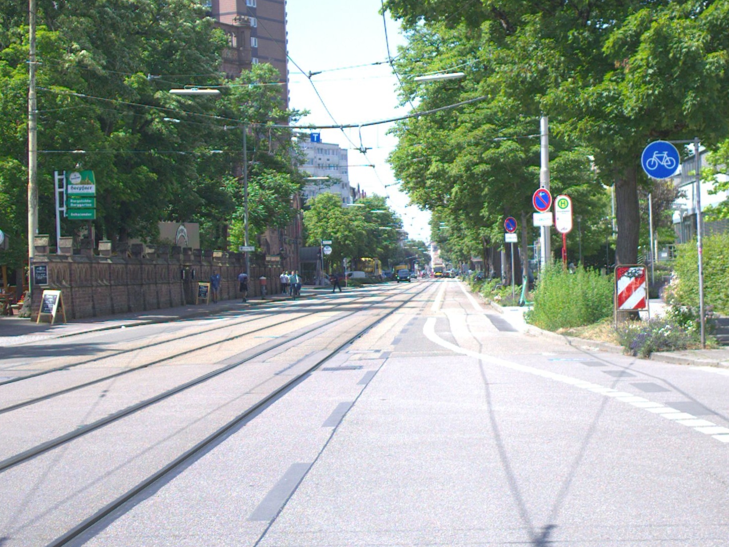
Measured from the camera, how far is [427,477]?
12239mm

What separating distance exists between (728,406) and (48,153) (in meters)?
44.2

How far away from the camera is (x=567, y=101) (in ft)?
91.2

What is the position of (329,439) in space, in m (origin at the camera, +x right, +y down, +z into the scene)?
(-0.31, 1.47, 15.41)

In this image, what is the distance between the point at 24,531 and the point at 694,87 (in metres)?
17.7

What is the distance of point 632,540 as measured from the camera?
30.4ft

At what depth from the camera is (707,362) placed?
24714mm

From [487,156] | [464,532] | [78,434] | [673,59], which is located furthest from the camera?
[487,156]

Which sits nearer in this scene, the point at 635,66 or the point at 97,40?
the point at 635,66

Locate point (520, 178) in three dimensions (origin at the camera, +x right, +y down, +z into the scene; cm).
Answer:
(587, -356, 6497)

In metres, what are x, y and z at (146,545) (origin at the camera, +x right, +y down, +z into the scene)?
(-1.21, 1.50, 9.58)

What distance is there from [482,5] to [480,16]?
4.27ft

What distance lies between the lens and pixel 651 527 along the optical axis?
9.65 m

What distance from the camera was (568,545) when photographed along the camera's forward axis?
909 cm

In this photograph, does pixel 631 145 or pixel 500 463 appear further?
pixel 631 145

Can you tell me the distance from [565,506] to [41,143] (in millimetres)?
54526

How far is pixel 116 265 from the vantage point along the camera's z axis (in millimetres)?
65750

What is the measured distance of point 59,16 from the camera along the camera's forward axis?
67.7m

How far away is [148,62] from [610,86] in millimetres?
43327

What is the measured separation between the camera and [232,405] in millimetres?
19825

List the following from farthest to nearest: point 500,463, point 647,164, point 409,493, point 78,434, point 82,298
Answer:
point 82,298 > point 647,164 > point 78,434 > point 500,463 > point 409,493

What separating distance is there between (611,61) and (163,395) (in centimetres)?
1093

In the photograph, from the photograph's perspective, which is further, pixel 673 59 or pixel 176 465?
pixel 673 59
